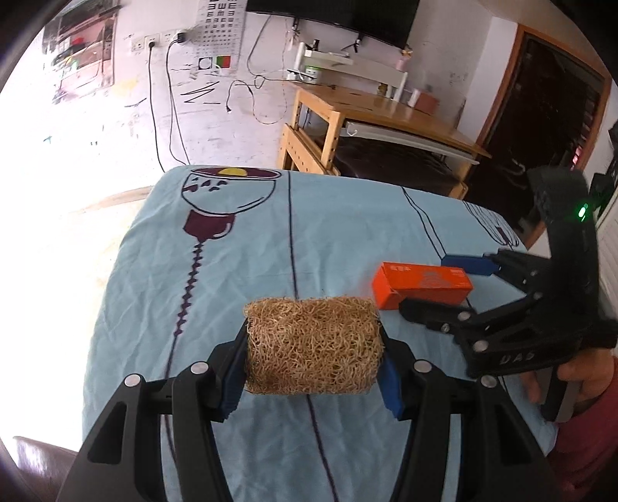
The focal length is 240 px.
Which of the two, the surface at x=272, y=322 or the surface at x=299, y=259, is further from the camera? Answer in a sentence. For the surface at x=272, y=322 versus the surface at x=299, y=259, the deeper object is the surface at x=299, y=259.
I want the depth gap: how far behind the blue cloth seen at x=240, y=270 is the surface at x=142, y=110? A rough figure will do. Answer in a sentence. Compared with the blue cloth seen at x=240, y=270, the surface at x=142, y=110 is farther from the lens by 67 cm.
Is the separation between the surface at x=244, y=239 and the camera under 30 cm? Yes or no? yes
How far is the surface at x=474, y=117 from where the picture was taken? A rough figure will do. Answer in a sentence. Seen from the camera, the surface at x=474, y=117 lies at a depth of 137 cm.
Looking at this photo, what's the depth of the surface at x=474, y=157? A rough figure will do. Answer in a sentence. The estimated depth of the surface at x=474, y=157 from the camera is 108 cm.
